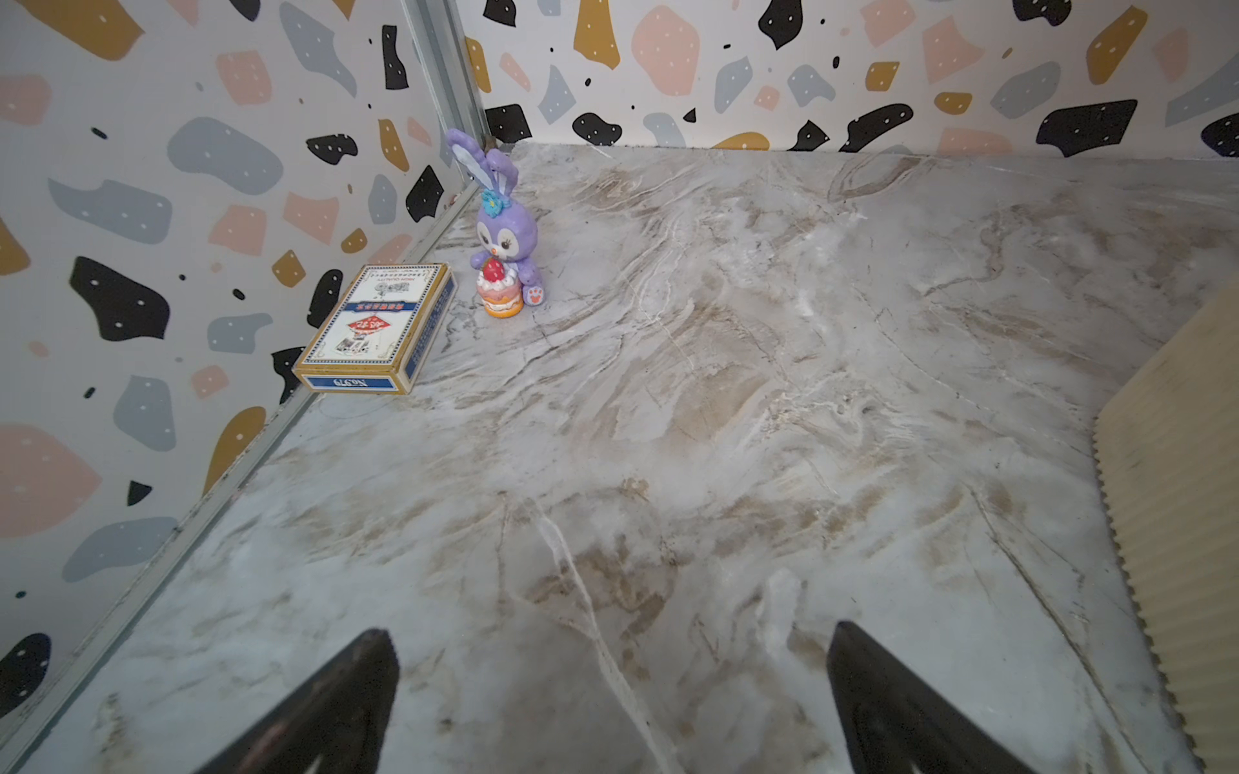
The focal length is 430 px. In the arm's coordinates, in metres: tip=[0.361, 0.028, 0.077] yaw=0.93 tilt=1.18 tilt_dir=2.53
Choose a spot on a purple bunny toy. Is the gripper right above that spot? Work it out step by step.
Purple bunny toy: at (502, 234)
Where the gripper would land: (629, 705)
Error right in the image ≈ -0.064 m
Error up in the image ≈ 0.208 m
Image right, in the arm's axes = (cos(yaw), sin(yaw)) = (cos(0.93), sin(0.93)) = (0.598, 0.802)
Image up, in the arm's axes = (-sin(yaw), cos(yaw)) = (-0.802, 0.598)
Move = error right × image right + error up × image up = -0.064 × (0.598, 0.802) + 0.208 × (-0.802, 0.598) = (-0.205, 0.073) m
New position = tip + move = (0.361, 0.028) + (-0.205, 0.073) = (0.156, 0.101) m
Distance to move = √((-0.205)² + 0.073²) = 0.218 m
Lined up (within 0.02 m)? 0.218 ≥ 0.02, so no
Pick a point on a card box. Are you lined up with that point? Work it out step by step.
Card box: at (375, 329)
Where the gripper would land: (629, 705)
Error right in the image ≈ -0.140 m
Error up in the image ≈ 0.170 m
Image right, in the arm's axes = (cos(yaw), sin(yaw)) = (cos(0.93), sin(0.93)) = (0.598, 0.802)
Image up, in the arm's axes = (-sin(yaw), cos(yaw)) = (-0.802, 0.598)
Move = error right × image right + error up × image up = -0.140 × (0.598, 0.802) + 0.170 × (-0.802, 0.598) = (-0.220, -0.011) m
New position = tip + move = (0.361, 0.028) + (-0.220, -0.011) = (0.141, 0.017) m
Distance to move = √((-0.220)² + (-0.011)²) = 0.220 m
Lined up (within 0.02 m)? 0.220 ≥ 0.02, so no
